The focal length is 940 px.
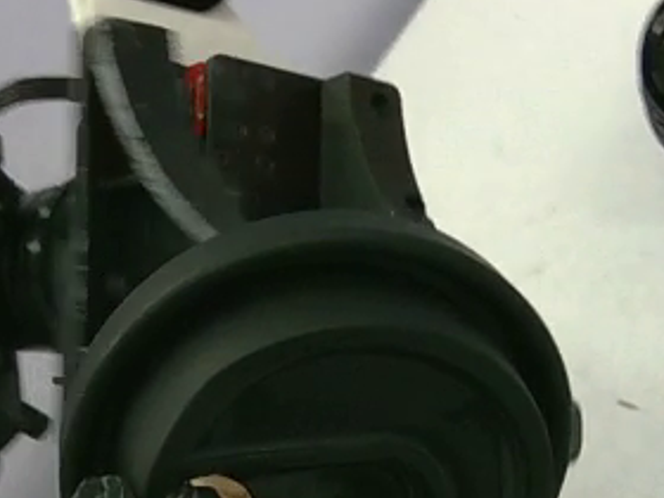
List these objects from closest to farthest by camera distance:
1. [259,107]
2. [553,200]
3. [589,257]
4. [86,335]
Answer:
[86,335], [259,107], [589,257], [553,200]

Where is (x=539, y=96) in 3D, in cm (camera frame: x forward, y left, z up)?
(73.7, -14.7, 10.9)

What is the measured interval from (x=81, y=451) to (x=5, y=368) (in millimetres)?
187

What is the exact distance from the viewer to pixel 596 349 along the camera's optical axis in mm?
560

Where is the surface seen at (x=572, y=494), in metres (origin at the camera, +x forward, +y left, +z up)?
(0.507, -0.124, -0.129)

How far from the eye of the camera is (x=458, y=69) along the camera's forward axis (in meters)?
0.818

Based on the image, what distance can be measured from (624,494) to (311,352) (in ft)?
1.316

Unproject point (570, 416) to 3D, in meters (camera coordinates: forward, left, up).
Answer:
(0.164, -0.039, -0.028)

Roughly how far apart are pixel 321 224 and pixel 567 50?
0.649m

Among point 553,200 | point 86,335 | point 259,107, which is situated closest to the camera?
point 86,335

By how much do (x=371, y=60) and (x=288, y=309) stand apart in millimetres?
837

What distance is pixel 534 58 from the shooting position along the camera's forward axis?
76.9 centimetres

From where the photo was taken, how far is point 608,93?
69.5 centimetres

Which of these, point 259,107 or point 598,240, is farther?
point 598,240

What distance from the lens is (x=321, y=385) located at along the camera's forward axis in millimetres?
139

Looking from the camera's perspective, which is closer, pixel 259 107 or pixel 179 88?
pixel 179 88

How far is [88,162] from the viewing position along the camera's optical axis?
0.689 feet

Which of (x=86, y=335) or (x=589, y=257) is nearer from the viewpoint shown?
(x=86, y=335)

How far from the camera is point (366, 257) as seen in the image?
14.4 centimetres

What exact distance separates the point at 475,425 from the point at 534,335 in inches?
0.73

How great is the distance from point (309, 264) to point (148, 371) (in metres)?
0.029

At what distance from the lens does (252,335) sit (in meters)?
0.134

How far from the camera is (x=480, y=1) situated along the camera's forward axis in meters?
0.867
